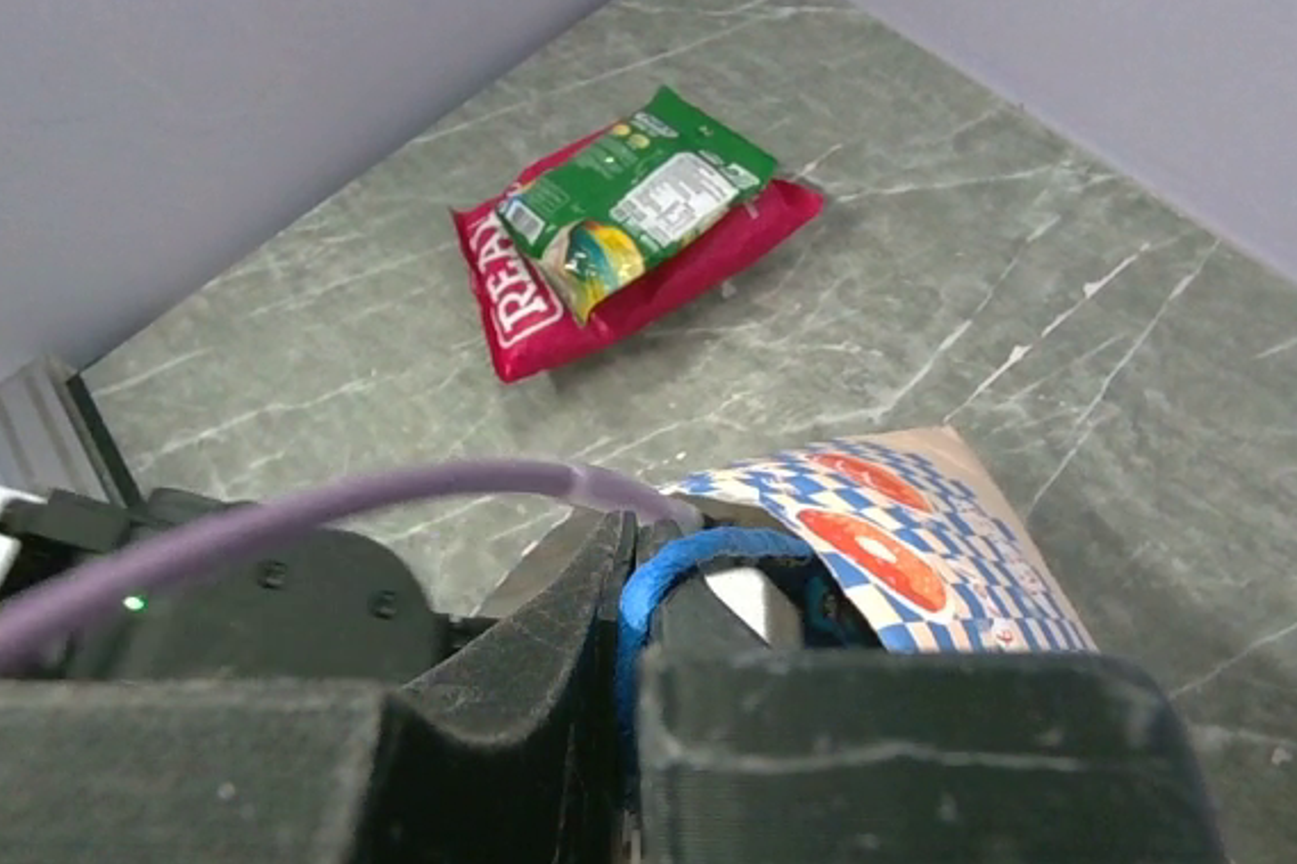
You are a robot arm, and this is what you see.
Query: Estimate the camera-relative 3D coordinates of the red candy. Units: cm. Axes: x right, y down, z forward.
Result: (-9.5, -5.8, 60.2)
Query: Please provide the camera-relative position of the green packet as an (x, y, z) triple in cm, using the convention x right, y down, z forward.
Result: (-4.5, -14.3, 60.8)
